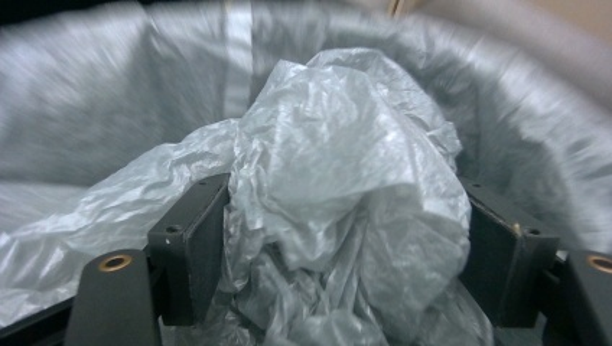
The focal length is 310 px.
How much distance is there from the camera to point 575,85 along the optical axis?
1.443m

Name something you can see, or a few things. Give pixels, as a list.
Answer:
- crumpled liner (347,179)

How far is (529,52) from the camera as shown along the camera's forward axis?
5.019ft

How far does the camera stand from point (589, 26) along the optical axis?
1.075 metres

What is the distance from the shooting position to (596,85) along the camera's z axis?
1457 mm

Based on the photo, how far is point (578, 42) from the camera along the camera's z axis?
160.4 cm

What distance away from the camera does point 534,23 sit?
1648mm
